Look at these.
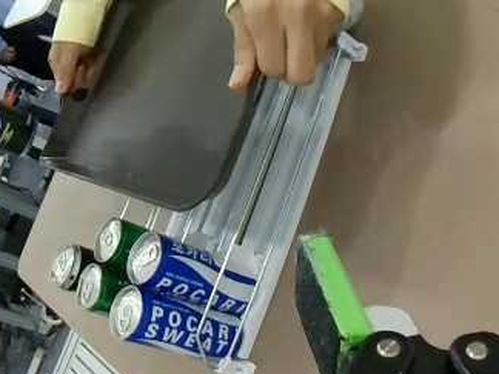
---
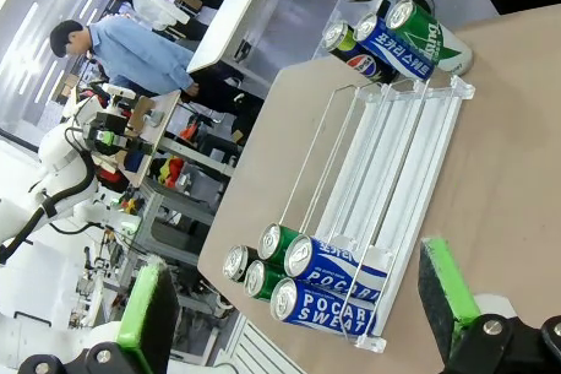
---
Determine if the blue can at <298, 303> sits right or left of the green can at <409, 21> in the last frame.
Left
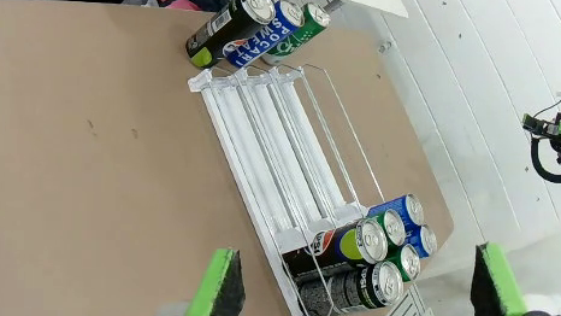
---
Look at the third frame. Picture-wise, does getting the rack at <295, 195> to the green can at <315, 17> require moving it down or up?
Up
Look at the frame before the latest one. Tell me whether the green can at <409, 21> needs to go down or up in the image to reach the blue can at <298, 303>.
Down
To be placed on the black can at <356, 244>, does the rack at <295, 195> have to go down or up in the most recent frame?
Down
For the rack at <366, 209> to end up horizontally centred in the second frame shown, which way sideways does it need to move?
Left
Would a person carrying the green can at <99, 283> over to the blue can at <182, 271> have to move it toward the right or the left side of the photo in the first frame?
Right
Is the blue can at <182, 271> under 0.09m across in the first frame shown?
Yes
